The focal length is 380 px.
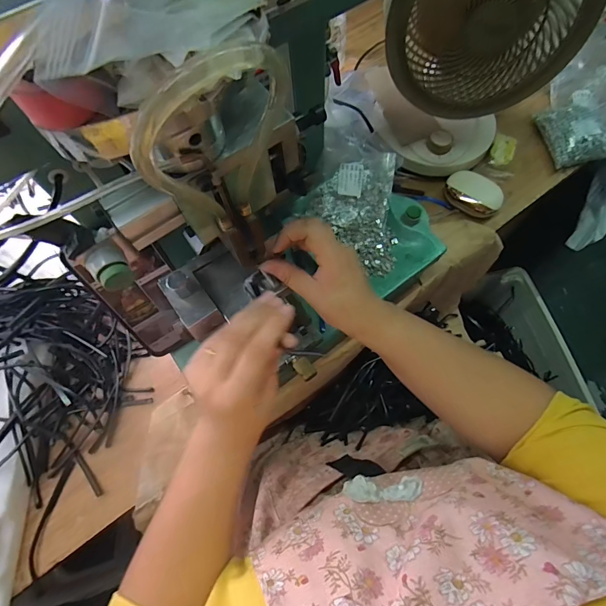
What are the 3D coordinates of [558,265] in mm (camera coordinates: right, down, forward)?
(970, -144, 1389)

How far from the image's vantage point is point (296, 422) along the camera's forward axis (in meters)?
0.633

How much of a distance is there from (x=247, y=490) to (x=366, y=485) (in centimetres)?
25.5

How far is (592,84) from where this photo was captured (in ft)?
2.055

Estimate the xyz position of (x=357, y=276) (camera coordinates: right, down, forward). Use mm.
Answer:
(46, -23, 315)

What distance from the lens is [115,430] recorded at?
0.485 metres

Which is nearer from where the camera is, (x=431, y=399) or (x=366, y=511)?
(x=366, y=511)

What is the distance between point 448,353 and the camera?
0.349m

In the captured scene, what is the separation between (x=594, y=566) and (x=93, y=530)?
0.476 m

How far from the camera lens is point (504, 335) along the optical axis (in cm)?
113.6

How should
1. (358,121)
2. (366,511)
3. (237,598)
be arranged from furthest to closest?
(358,121), (366,511), (237,598)

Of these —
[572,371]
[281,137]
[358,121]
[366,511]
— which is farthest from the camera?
[572,371]

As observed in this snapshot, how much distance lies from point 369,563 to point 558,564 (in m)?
0.111

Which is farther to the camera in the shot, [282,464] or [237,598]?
[282,464]

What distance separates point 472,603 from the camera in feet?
0.699

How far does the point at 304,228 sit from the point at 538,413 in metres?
0.271

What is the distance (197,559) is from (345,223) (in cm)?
38.2

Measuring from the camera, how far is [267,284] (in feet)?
1.121

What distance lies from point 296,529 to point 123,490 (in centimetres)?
26.3

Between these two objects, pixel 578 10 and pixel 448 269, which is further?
pixel 448 269

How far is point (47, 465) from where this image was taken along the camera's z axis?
47.4 cm

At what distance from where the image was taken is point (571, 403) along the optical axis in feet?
1.081

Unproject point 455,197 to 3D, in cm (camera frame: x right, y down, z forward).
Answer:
(23.7, -16.3, 57.1)
